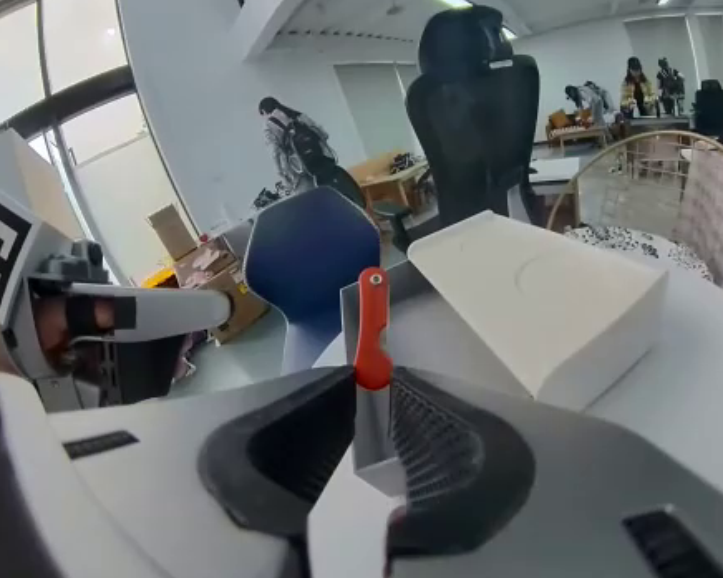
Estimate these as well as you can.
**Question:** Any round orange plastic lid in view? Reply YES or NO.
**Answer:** NO.

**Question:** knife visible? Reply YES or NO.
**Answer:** YES.

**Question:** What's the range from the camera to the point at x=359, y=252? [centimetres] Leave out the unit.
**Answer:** 80

